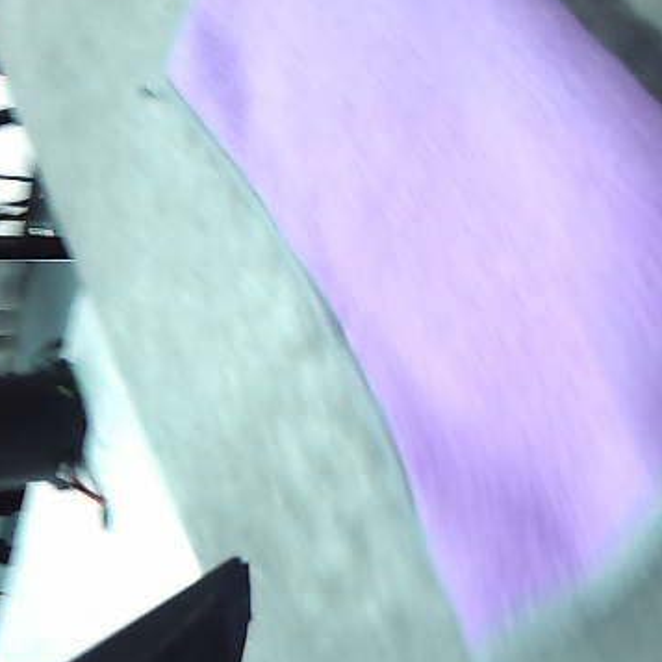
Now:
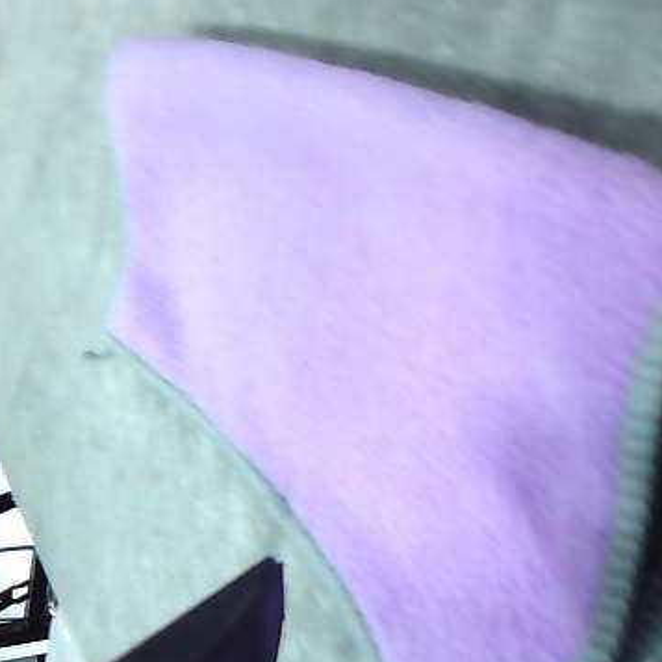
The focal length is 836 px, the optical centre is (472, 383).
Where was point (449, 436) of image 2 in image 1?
[508, 344]
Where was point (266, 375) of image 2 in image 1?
[335, 199]
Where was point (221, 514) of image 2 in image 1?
[268, 292]
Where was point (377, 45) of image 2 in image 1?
out of view
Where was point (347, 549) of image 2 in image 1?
[394, 393]
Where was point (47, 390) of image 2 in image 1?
[81, 79]
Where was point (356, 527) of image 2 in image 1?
[406, 378]
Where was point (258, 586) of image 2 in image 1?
on the gripper
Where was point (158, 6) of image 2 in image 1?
out of view
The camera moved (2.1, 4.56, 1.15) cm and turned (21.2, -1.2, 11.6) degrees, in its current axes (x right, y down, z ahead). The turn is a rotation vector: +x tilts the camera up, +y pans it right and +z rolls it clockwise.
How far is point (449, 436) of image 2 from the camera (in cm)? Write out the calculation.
In image 1: (508, 344)
Lens distortion: small
With the camera's turn undone = (508, 344) rotated by (-21.2, 1.2, -11.6) degrees = (552, 652)
Shift in y = 652 - 436 = 216 px
Pixels from centre = 652 - 383 = 269 px
Depth = (focal length · move down - pixels from centre · move ahead) / shift = (836 · 4.56 - 269 · 1.15) / 216 = (3812.16 - 309.35) / 216 = 3502.81 / 216 = 16.2 cm
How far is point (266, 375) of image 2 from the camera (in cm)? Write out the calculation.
In image 1: (335, 199)
Lens distortion: small
With the camera's turn undone = (335, 199) rotated by (-21.2, 1.2, -11.6) degrees = (351, 540)
Shift in y = 540 - 375 = 165 px
Pixels from centre = 540 - 383 = 157 px
Depth = (focal length · move down - pixels from centre · move ahead) / shift = (836 · 4.56 - 157 · 1.15) / 165 = (3812.16 - 180.55) / 165 = 3631.61 / 165 = 22.0 cm
